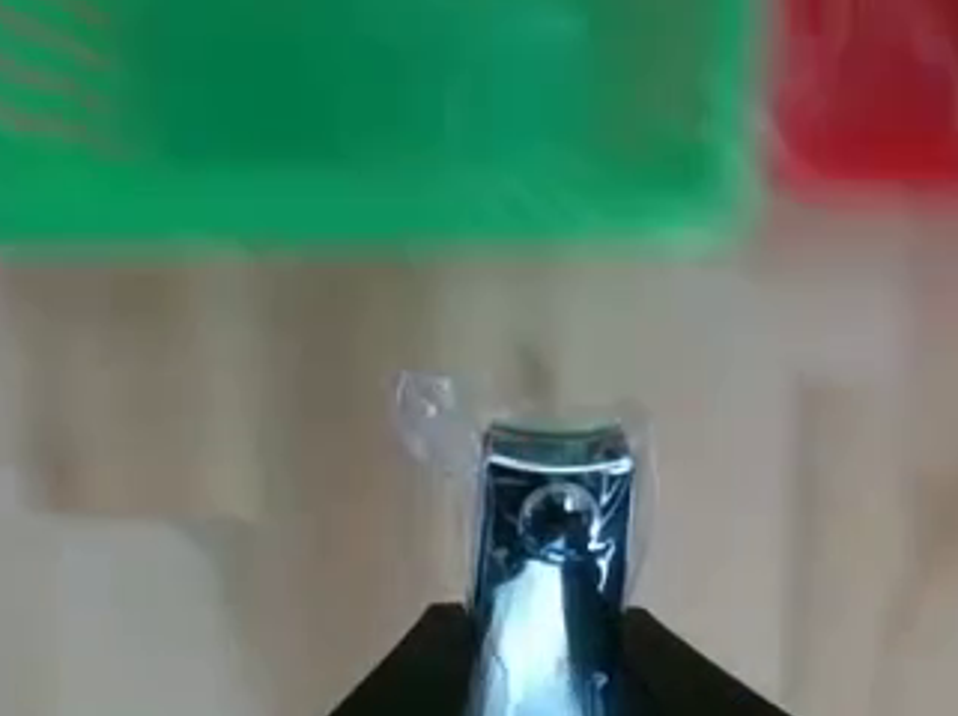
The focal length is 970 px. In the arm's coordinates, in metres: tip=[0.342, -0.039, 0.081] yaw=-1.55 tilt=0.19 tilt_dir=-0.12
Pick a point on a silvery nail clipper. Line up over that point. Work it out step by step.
Silvery nail clipper: at (541, 690)
Where the gripper would land: (537, 645)
Error right in the image ~ -0.001 m
Error up in the image ~ 0.000 m
Image right, in the arm's axes = (cos(yaw), sin(yaw)) = (cos(-1.55), sin(-1.55)) = (0.021, -1.000)
Image up, in the arm's axes = (-sin(yaw), cos(yaw)) = (1.000, 0.021)
Move = error right * image right + error up * image up = -0.001 * (0.021, -1.000) + 0.000 * (1.000, 0.021) = (0.000, 0.001) m
Target = tip + move = (0.342, -0.039) + (0.000, 0.001) = (0.342, -0.038) m
Length of the move = sqrt(0.000**2 + 0.001**2) = 0.001 m
Lined up before moving (within 0.02 m)? 0.001 < 0.02, so yes
